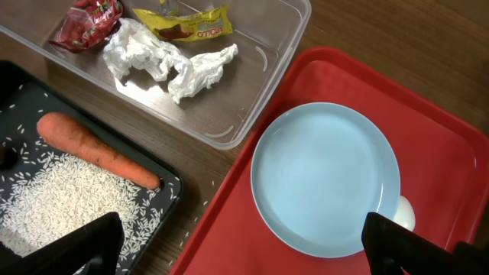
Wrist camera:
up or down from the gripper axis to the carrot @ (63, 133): down
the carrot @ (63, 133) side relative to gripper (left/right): left
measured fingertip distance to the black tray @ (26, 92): 36.6 cm
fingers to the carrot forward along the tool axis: 17.8 cm
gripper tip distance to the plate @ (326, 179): 24.6 cm
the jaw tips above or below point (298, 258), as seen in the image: above
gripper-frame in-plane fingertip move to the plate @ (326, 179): right by 10.5 cm, then down by 11.4 cm
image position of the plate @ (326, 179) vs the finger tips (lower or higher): higher
